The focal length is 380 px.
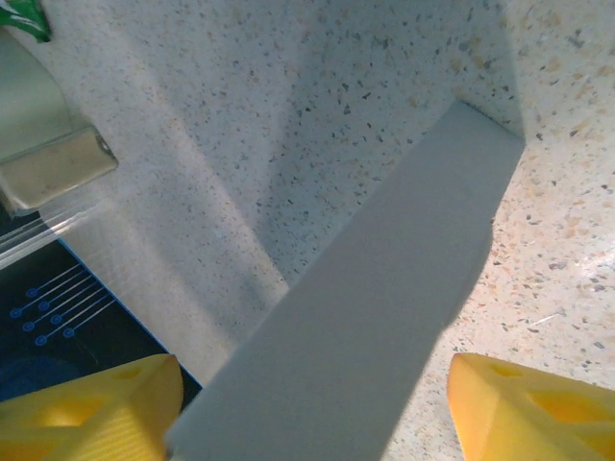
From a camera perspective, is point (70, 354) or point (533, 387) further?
point (70, 354)

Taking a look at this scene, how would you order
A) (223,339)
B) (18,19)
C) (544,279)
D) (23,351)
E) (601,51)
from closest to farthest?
(601,51), (544,279), (18,19), (223,339), (23,351)

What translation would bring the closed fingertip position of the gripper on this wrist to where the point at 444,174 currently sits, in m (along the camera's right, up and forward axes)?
(0.037, 0.051, 0.012)

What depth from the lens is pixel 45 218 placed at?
0.693 m

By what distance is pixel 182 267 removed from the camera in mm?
384

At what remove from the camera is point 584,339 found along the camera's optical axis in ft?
0.486

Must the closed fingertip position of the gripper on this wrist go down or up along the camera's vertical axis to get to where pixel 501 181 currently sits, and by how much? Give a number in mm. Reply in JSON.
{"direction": "up", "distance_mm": 50}

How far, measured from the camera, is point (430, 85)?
5.17 inches

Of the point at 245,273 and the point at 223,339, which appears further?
the point at 223,339

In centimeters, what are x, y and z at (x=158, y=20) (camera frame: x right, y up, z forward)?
(-8.1, 11.6, 20.1)

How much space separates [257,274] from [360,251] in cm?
21.4

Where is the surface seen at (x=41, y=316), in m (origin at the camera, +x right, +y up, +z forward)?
(-0.497, -0.153, 0.693)

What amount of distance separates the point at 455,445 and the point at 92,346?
67.2cm

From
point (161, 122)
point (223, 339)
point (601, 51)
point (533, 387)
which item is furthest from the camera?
point (223, 339)

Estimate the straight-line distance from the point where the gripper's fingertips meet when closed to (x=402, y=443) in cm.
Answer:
25.4

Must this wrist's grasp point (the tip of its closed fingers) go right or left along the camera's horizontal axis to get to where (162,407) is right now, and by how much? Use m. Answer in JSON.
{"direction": "left", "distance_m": 0.034}

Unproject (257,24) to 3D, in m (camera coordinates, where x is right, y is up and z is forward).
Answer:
(-0.023, 0.092, 0.163)

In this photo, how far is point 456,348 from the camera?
19.7 centimetres

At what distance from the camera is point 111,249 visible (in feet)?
1.701

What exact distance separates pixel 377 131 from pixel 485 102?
1.73 inches

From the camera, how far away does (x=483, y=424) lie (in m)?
0.076

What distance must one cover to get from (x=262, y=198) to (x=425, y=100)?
0.122 meters

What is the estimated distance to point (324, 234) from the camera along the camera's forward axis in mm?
214

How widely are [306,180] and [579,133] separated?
0.393 feet

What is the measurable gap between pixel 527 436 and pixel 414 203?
5.5cm

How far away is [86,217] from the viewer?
508mm

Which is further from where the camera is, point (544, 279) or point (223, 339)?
point (223, 339)
